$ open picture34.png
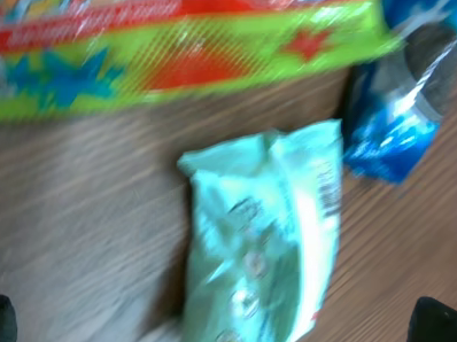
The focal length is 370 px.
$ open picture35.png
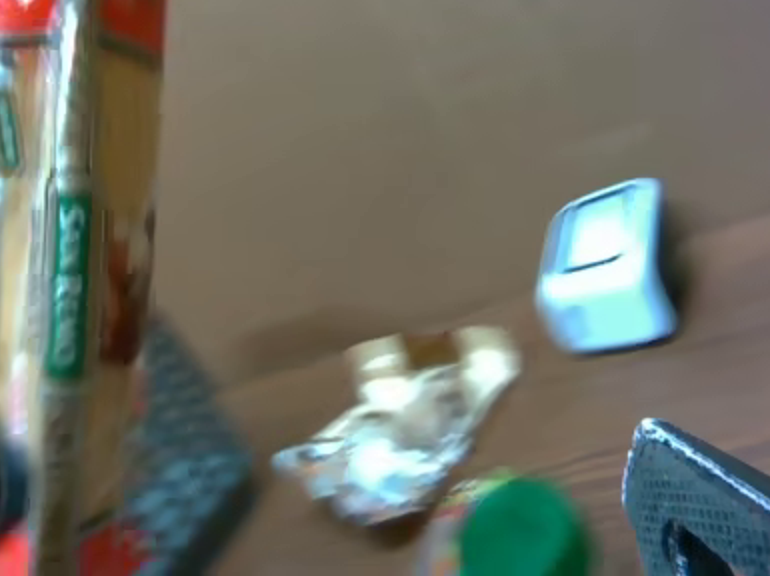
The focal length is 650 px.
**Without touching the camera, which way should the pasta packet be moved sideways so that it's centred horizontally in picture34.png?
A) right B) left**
A

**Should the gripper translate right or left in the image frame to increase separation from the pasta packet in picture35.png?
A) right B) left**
A

